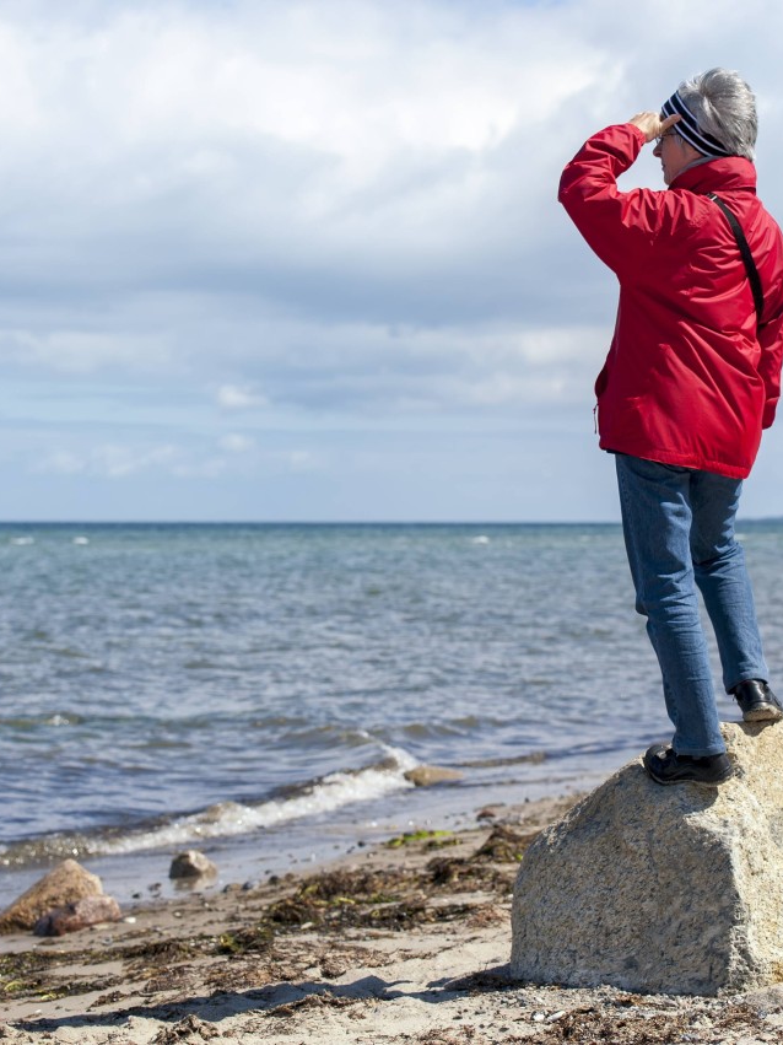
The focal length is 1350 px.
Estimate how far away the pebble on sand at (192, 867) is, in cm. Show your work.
Edges: (168, 872), (216, 870)
Physical size ~ 32.4 cm
Apparent size = sqrt((216 - 168)**2 + (872 - 870)**2) = 48 px
Depth = focal length * physical size / apparent size = 1350 * 32.4 / 48 = 911.2 cm
